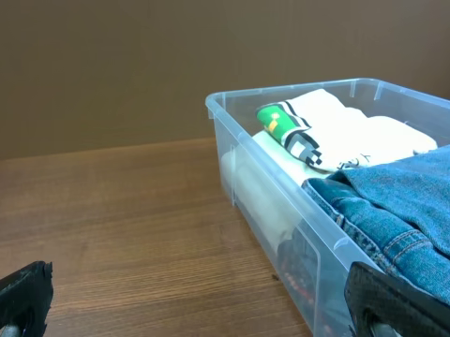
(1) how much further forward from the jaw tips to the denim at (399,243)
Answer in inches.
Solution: 2.8
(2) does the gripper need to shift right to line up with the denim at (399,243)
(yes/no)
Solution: Yes
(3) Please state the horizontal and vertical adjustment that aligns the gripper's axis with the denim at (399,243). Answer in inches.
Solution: right by 4.6 and down by 1.8
